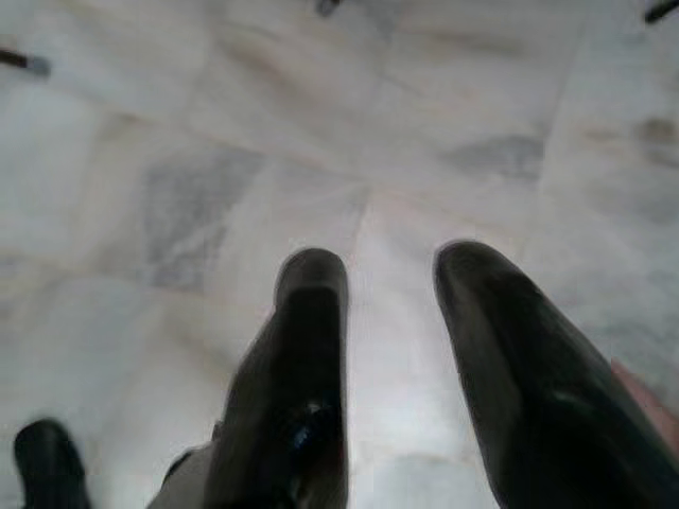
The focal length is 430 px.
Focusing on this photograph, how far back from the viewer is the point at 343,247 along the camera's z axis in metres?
0.67

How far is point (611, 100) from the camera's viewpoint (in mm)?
838

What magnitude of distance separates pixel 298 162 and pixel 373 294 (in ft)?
0.79

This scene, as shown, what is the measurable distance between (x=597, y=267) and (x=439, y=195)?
1.146ft

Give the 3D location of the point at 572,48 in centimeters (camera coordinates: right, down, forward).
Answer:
(47.7, -40.3, 84.4)

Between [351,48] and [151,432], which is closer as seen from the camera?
[151,432]

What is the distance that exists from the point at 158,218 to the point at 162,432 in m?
0.32

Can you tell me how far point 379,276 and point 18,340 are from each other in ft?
1.76

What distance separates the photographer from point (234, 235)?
0.66m

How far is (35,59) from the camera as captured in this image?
72.4 centimetres

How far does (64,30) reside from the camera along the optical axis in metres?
0.76

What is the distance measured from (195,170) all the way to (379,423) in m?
0.48

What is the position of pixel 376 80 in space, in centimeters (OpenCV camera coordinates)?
(7.2, -30.0, 75.3)

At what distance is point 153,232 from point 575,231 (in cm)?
73.6

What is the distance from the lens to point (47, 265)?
0.63 m

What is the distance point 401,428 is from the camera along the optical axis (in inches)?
25.16

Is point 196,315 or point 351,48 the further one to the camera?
point 351,48

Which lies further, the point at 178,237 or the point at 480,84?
the point at 480,84

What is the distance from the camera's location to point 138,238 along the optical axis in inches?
25.43

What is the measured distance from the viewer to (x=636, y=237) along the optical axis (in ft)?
2.67

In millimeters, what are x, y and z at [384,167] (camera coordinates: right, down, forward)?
(81, -135, 702)
